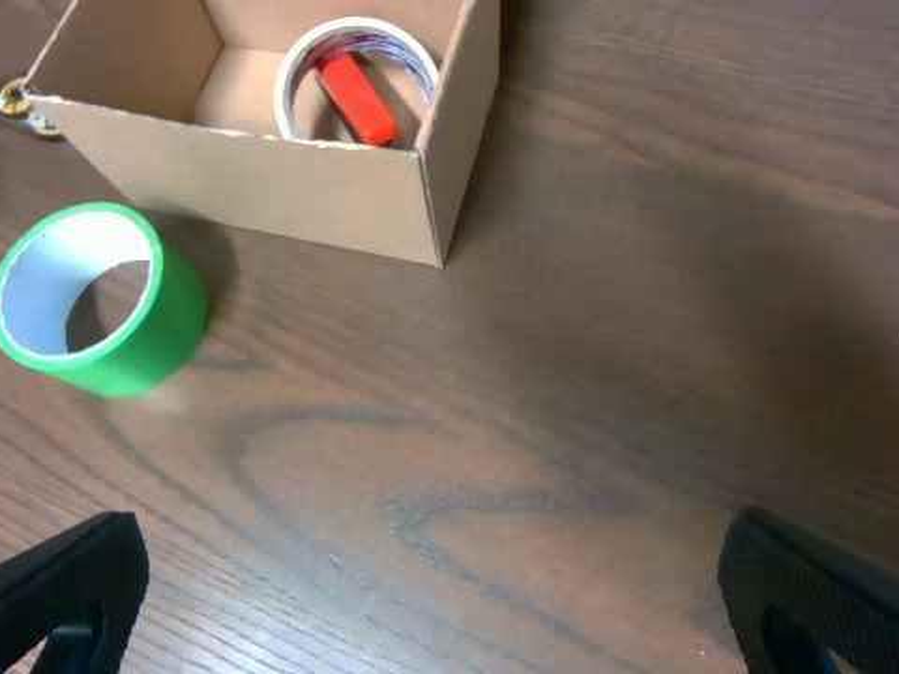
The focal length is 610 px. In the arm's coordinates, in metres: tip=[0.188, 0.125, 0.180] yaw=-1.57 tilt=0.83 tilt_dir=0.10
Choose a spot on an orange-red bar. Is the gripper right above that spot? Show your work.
Orange-red bar: pixel (362, 105)
Spot straight below the gripper: (475, 577)
Gap right in the picture ≈ -0.053 m
Gap up in the picture ≈ 0.233 m
Picture right, in the arm's axes = (cos(yaw), sin(yaw)) = (cos(-1.57), sin(-1.57)) = (0.001, -1.000)
Picture up, in the arm's axes = (-sin(yaw), cos(yaw)) = (1.000, 0.001)
Move = gap right · picture right + gap up · picture up = -0.053 · (0.001, -1.000) + 0.233 · (1.000, 0.001) = (0.233, 0.053) m
Goal = tip + move = (0.188, 0.125) + (0.233, 0.053) = (0.421, 0.178) m
Distance to move = √(0.233² + 0.053²) = 0.239 m
Lined up (within 0.02 m)? 0.239 ≥ 0.02, so no
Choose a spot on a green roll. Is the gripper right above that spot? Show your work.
Green roll: pixel (90, 236)
Spot straight below the gripper: (475, 577)
Gap right in the picture ≈ -0.198 m
Gap up in the picture ≈ 0.166 m
Picture right, in the arm's axes = (cos(yaw), sin(yaw)) = (cos(-1.57), sin(-1.57)) = (0.001, -1.000)
Picture up, in the arm's axes = (-sin(yaw), cos(yaw)) = (1.000, 0.001)
Move = gap right · picture right + gap up · picture up = -0.198 · (0.001, -1.000) + 0.166 · (1.000, 0.001) = (0.166, 0.198) m
Goal = tip + move = (0.188, 0.125) + (0.166, 0.198) = (0.354, 0.323) m
Distance to move = √(0.166² + 0.198²) = 0.258 m
Lined up (within 0.02 m)? 0.258 ≥ 0.02, so no
